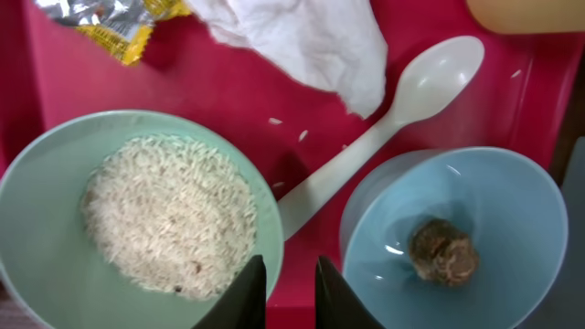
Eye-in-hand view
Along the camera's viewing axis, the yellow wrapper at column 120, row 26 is 130 mm out.
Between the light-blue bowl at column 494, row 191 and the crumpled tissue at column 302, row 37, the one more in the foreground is the crumpled tissue.
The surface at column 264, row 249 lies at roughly 160 mm from the camera.
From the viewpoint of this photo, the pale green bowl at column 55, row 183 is 135 mm away.
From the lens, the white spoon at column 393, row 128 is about 162 mm away.
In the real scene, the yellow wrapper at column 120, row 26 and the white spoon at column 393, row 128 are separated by 142 mm, point to point.
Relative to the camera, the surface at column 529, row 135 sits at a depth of 177 mm.
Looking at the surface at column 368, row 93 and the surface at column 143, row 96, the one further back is the surface at column 143, row 96.
